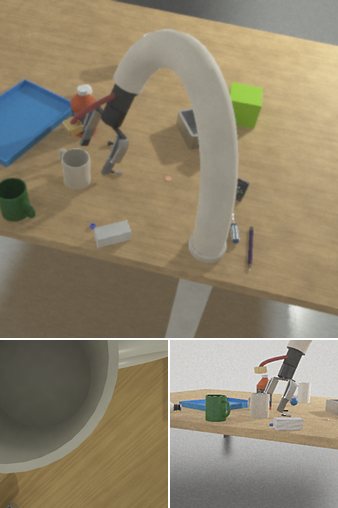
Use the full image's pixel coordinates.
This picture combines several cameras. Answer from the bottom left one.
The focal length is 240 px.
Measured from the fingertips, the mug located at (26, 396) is 6.7 centimetres away.
